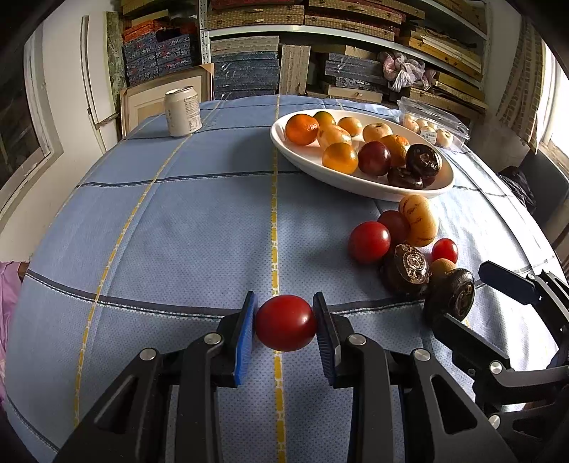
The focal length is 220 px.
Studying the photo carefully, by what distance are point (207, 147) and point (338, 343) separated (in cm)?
31.7

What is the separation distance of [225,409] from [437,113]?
0.622 m

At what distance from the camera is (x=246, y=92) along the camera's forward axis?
1.085 m

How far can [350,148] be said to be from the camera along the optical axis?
0.683 feet

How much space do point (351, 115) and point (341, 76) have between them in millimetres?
1005

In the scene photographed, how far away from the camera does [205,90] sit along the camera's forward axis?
96.0cm

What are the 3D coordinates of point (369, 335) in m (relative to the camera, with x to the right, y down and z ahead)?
(0.056, 0.063, 0.130)

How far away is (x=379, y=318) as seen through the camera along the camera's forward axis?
5.44 inches

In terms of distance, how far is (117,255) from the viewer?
0.163m

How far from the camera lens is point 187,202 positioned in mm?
211

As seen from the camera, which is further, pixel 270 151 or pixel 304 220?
pixel 270 151

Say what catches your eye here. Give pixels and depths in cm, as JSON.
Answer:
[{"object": "red tomato", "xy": [285, 328], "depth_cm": 9.9}, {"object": "drink can", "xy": [182, 112], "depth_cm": 29.7}]

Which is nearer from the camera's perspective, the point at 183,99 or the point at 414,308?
the point at 414,308

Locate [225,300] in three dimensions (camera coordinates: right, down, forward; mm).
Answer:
(-42, 40, 145)

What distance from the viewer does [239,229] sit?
0.187m

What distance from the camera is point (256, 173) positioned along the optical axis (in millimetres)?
244

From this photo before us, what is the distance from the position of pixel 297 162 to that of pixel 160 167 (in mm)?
199

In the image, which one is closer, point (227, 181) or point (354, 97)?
point (227, 181)
